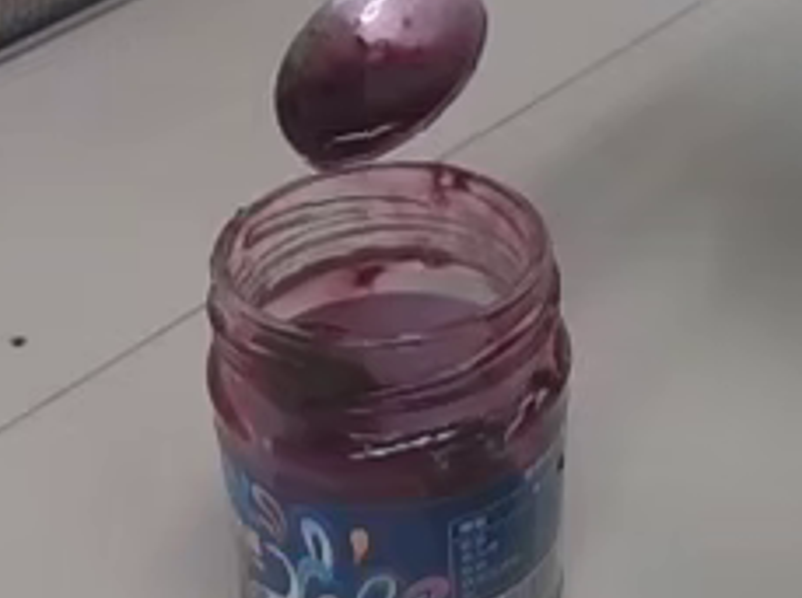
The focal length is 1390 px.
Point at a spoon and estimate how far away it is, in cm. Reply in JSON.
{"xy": [383, 57], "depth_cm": 20.3}
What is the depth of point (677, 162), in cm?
36.4
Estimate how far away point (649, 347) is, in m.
0.30
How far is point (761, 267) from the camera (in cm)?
32.3
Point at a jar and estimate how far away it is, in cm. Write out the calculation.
Location: (383, 299)
Endpoints: (218, 437), (562, 437)
Apparent size = 562 - 218 = 344 px
Actual size ≈ 5.1 cm
Depth = focal length * actual size / apparent size = 1390 * 5.1 / 344 = 20.6 cm
